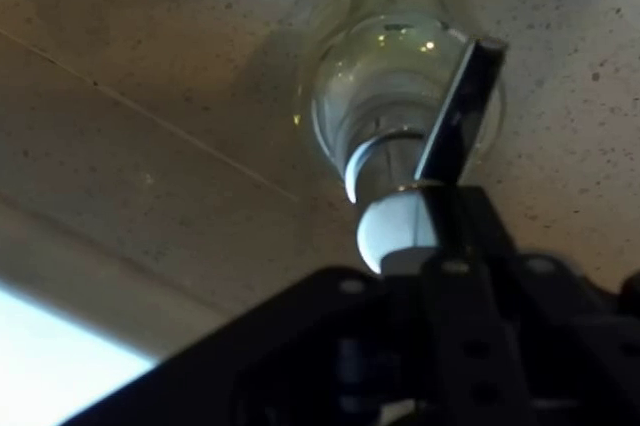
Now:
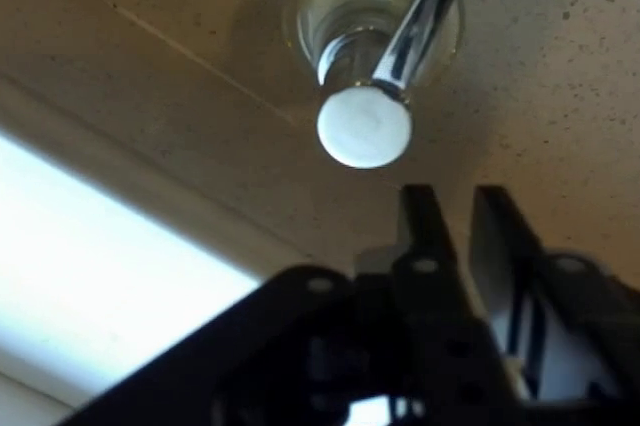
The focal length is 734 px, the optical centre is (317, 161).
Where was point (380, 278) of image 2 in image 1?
on the gripper
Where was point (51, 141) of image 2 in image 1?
[25, 267]
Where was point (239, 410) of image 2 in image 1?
on the gripper
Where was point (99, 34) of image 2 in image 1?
[78, 119]
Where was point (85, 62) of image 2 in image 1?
[63, 154]
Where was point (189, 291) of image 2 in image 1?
out of view
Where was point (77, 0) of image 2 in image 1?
[52, 81]
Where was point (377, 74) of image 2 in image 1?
moved
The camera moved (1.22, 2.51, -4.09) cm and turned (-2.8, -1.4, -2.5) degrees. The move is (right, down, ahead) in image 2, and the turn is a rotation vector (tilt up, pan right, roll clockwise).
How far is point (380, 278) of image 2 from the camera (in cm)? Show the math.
Match in image 1: it moves with the camera, so can't triangulate
Estimated depth ~ 13.1 cm
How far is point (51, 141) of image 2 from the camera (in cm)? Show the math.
Match in image 1: (25, 267)
Lens distortion: small
With the camera's turn undone = (25, 267) rotated by (2.8, 1.4, 2.5) degrees = (44, 218)
Disparity in y = 218 - 141 = 77 px
Pixels from centre = 218 - 161 = 57 px
Depth = (focal length * move down - pixels from centre * move ahead) / disparity = (734 * 2.51 - 57 * (-4.09)) / 77 = (1842.34 - (-233.13)) / 77 = 2075.47 / 77 = 27.0 cm
